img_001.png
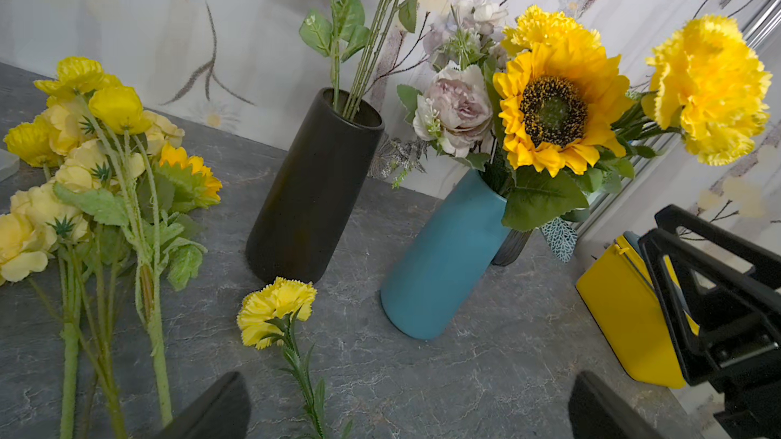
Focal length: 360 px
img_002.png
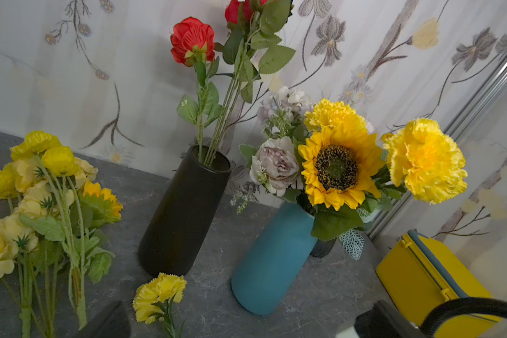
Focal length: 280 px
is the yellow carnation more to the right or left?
right

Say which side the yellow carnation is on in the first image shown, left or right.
right

